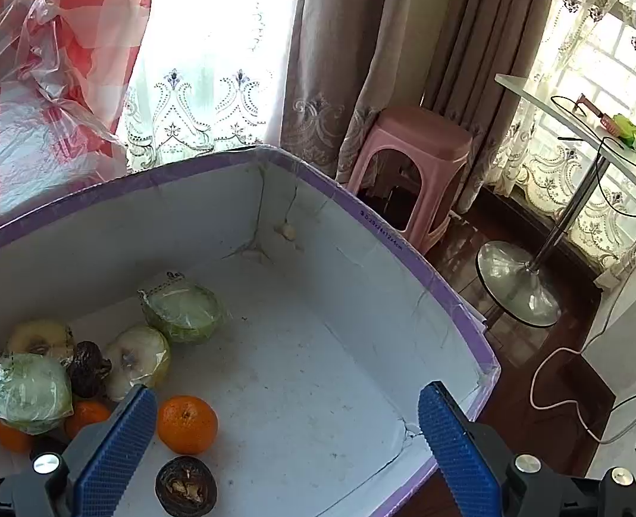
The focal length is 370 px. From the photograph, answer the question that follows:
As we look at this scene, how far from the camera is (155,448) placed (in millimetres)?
212

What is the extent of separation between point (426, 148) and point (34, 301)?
979 millimetres

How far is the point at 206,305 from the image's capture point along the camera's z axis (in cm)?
26.9

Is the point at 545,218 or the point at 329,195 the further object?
the point at 545,218

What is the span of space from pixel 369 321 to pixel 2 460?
0.309 meters

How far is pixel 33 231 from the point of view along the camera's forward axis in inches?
7.90

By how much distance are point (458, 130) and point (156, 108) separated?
94.0 centimetres

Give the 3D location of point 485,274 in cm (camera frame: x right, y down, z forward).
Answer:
(64.8, 5.2, 130.7)

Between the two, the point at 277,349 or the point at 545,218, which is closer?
the point at 277,349

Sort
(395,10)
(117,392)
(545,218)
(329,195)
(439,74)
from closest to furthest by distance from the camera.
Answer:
(117,392), (329,195), (395,10), (439,74), (545,218)

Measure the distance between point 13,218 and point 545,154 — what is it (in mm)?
1763

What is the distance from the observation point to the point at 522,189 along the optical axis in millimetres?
1544

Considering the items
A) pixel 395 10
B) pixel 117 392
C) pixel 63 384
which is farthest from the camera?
pixel 395 10

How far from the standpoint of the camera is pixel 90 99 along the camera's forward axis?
355 millimetres

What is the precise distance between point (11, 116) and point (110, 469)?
45.1cm

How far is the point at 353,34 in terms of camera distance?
860 mm

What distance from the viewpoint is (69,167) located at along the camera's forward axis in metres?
0.237

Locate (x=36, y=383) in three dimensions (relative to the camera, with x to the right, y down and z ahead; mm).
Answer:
(-174, 75, 168)

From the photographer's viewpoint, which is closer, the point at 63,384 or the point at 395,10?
the point at 63,384

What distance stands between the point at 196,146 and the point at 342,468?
111.6 centimetres

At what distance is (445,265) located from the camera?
1340 millimetres

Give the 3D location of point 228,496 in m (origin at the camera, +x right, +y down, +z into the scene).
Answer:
(-0.058, 0.158, 0.201)

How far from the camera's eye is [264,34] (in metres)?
0.934
